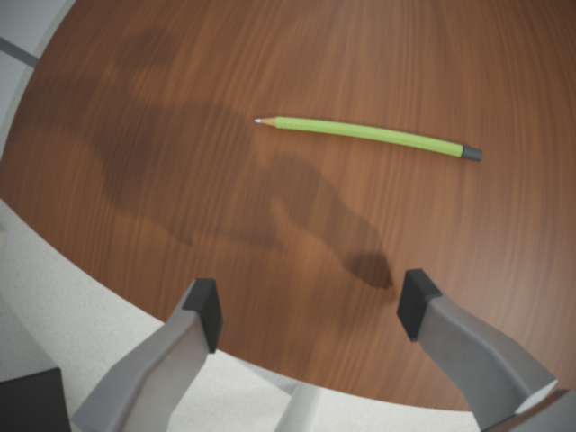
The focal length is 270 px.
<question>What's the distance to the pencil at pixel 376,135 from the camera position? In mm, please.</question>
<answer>137 mm</answer>
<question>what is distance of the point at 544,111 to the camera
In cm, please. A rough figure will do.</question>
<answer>11 cm</answer>
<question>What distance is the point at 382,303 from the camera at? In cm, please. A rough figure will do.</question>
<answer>13 cm</answer>
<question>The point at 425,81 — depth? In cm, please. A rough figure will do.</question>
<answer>14 cm</answer>
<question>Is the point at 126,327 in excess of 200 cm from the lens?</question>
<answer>no</answer>
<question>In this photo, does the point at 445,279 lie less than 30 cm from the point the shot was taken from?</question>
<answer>yes</answer>
